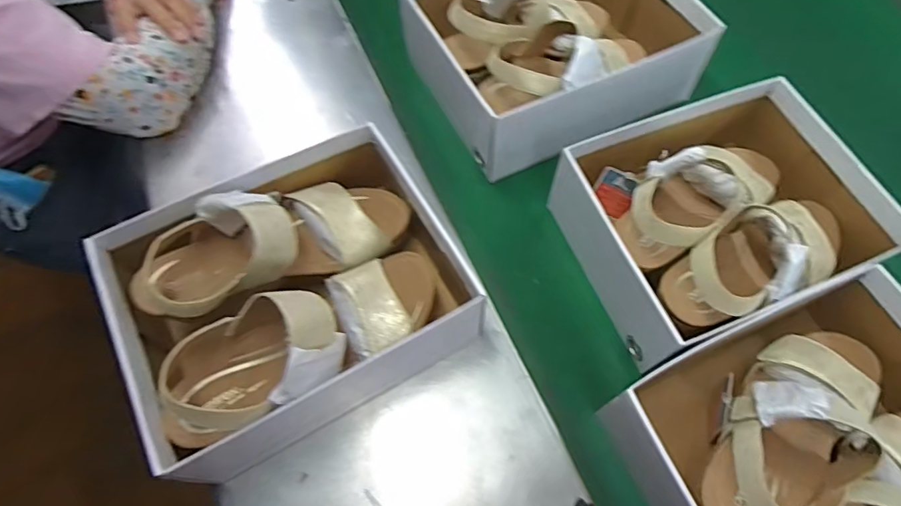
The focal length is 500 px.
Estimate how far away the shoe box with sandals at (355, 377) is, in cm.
44.8
